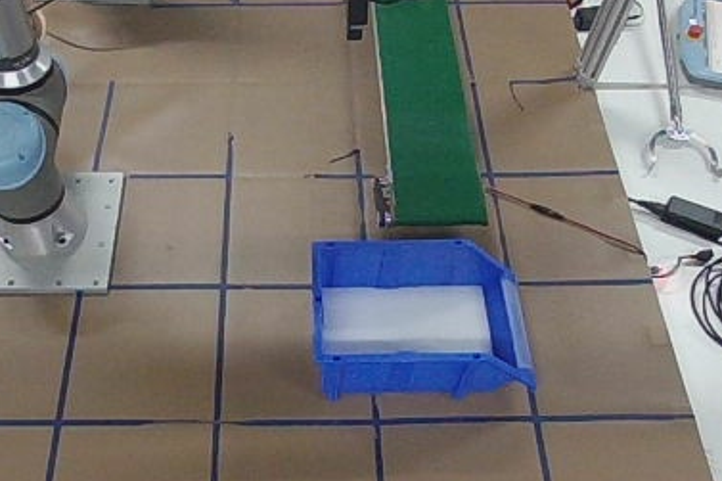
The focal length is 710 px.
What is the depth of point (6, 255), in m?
1.191
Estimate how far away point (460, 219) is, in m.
1.173
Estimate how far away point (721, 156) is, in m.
1.409
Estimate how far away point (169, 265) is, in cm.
120.8
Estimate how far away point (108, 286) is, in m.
1.182
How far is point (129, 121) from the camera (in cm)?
136.4
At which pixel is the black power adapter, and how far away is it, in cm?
(678, 213), 132.4 cm
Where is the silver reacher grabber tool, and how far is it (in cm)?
(678, 133), 143.3 cm
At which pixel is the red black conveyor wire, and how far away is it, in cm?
(546, 211), 125.4 cm
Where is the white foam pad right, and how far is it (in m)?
(416, 317), 1.113 m
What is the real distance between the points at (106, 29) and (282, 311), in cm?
78.4
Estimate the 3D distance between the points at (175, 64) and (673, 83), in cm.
104.4
